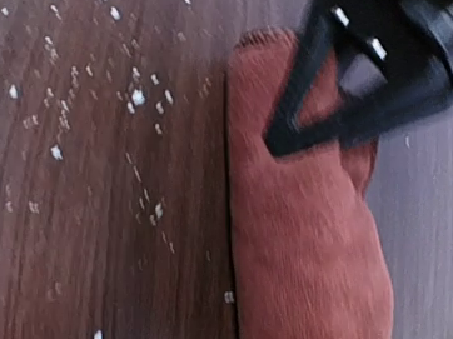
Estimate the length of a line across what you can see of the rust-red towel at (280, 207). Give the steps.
Physical size ≈ 5.6 cm
Edge pixels: (231, 212), (363, 200)
Size in the image = √((363 − 231)² + (212 − 200)²) = 133 px
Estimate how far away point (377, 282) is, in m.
0.162
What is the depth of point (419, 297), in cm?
31.1
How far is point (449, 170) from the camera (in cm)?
37.9
